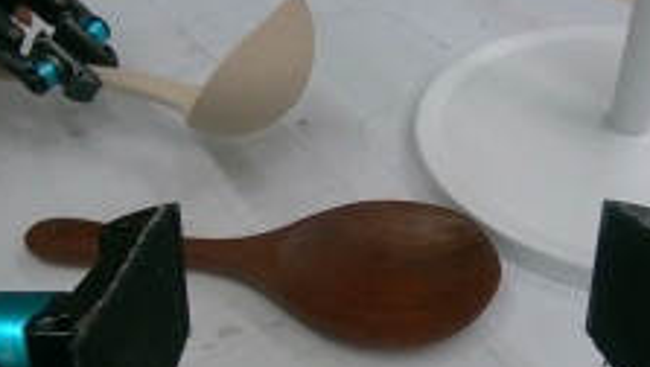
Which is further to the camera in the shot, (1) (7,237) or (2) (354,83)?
(2) (354,83)

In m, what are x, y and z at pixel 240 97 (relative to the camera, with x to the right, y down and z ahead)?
(-0.040, -0.040, 0.300)

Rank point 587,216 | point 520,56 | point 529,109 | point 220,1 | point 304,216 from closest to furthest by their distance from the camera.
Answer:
1. point 587,216
2. point 304,216
3. point 529,109
4. point 520,56
5. point 220,1

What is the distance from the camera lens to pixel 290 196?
313mm

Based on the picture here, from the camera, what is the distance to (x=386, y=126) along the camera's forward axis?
0.35 metres

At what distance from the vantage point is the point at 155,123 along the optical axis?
1.232 ft

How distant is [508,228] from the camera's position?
0.875 feet

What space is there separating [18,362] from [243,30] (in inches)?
16.05

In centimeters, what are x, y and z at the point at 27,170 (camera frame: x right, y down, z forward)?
(-16.5, -0.7, 35.2)

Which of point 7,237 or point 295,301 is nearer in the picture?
point 295,301

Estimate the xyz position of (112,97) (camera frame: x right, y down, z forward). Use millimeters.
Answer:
(-135, -54, 405)

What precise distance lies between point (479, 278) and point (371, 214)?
56 mm

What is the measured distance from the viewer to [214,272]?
277mm

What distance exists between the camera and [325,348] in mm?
241

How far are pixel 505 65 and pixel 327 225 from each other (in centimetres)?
16.4

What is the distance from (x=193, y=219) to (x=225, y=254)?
48 mm

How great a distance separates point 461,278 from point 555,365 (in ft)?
0.15

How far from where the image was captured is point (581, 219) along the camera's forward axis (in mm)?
267

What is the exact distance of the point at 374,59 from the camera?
409 millimetres

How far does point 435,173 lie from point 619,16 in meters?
0.22

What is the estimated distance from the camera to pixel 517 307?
0.811 ft

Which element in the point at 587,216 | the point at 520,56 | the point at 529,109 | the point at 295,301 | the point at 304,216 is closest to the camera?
the point at 295,301

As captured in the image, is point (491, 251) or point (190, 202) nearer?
point (491, 251)
